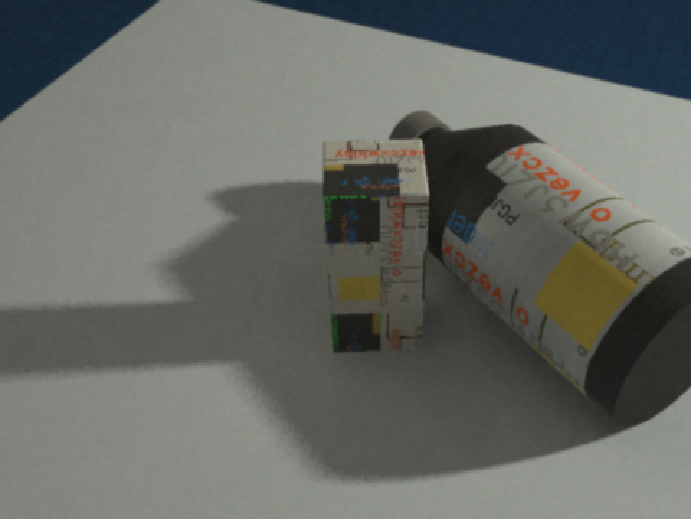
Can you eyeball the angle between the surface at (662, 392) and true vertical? about 0 degrees
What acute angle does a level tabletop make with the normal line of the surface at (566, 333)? about 14 degrees
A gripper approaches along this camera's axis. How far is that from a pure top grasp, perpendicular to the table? about 46 degrees
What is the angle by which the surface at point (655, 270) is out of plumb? about 81 degrees
